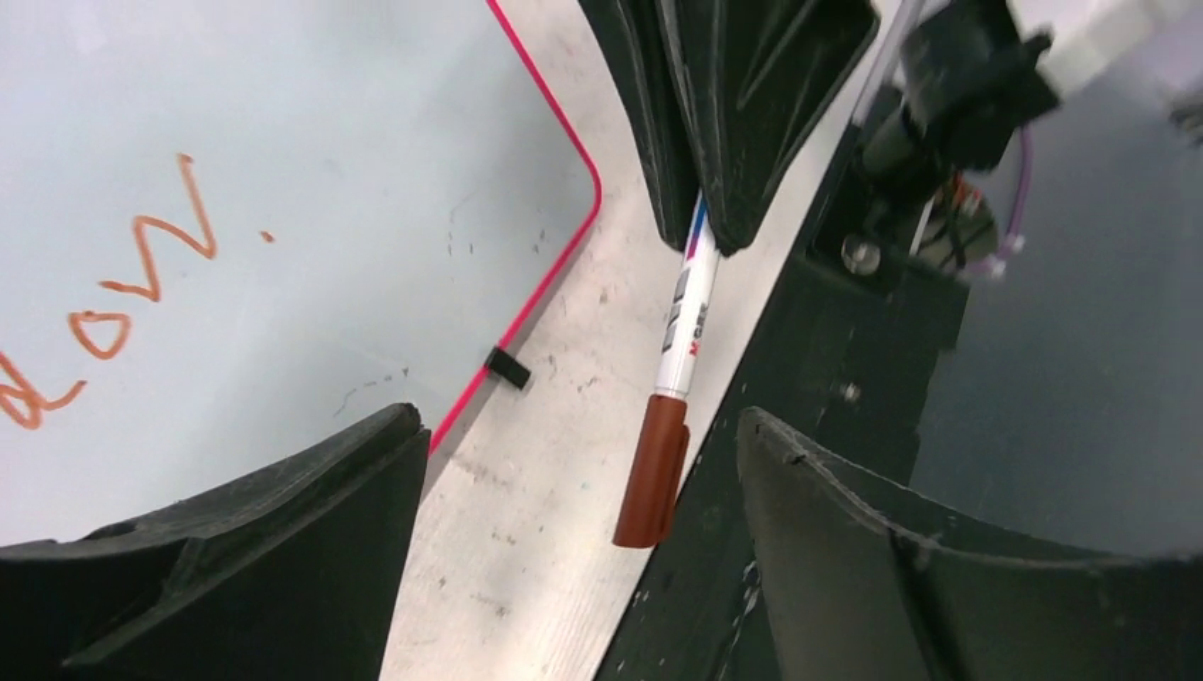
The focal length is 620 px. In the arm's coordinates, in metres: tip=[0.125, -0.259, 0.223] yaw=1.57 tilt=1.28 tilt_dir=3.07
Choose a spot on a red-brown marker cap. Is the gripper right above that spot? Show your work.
Red-brown marker cap: pixel (649, 502)
Going straight down, the gripper lands at: (510, 518)
Error right in the image ≈ 0.023 m
Error up in the image ≈ -0.017 m (measured parallel to the ground, though from here the point appears above the landing spot)
Image right, in the arm's axes = (cos(yaw), sin(yaw)) = (cos(1.57), sin(1.57)) = (0.001, 1.000)
Image up, in the arm's axes = (-sin(yaw), cos(yaw)) = (-1.000, 0.001)
Move = error right × image right + error up × image up = 0.023 × (0.001, 1.000) + (-0.017) × (-1.000, 0.001) = (0.017, 0.023) m
Goal = tip + move = (0.125, -0.259) + (0.017, 0.023) = (0.142, -0.236) m
Distance to move = √(0.017² + 0.023²) = 0.029 m
Lined up (within 0.02 m)? 0.029 ≥ 0.02, so no
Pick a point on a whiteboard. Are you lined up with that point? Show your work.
Whiteboard: pixel (298, 192)
Going straight down, the gripper lands at: (510, 518)
Error right in the image ≈ -0.106 m
Error up in the image ≈ 0.119 m
Image right, in the arm's axes = (cos(yaw), sin(yaw)) = (cos(1.57), sin(1.57)) = (0.001, 1.000)
Image up, in the arm's axes = (-sin(yaw), cos(yaw)) = (-1.000, 0.001)
Move = error right × image right + error up × image up = -0.106 × (0.001, 1.000) + 0.119 × (-1.000, 0.001) = (-0.119, -0.106) m
Goal = tip + move = (0.125, -0.259) + (-0.119, -0.106) = (0.006, -0.365) m
Distance to move = √((-0.119)² + (-0.106)²) = 0.159 m
Lined up (within 0.02 m)? 0.159 ≥ 0.02, so no
